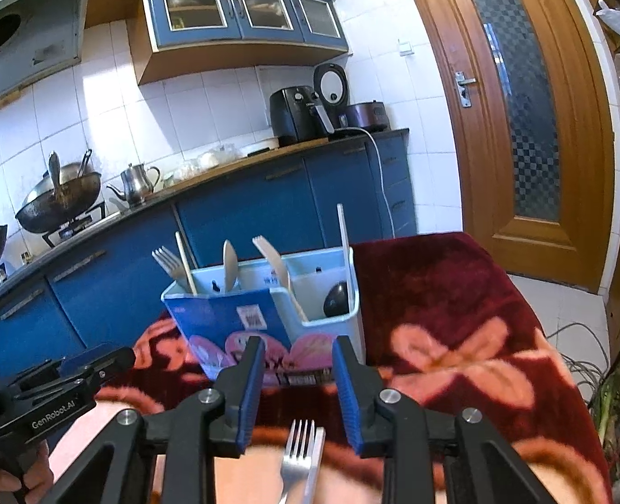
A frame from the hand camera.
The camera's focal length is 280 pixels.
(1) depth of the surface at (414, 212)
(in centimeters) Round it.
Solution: 153 cm
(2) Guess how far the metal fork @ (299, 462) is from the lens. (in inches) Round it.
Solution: 7 in
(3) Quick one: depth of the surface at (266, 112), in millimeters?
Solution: 1349 mm
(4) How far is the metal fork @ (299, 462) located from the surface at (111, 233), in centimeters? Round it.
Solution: 62 cm
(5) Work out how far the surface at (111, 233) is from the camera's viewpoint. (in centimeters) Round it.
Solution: 53 cm
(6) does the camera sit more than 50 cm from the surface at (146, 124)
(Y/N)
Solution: Y
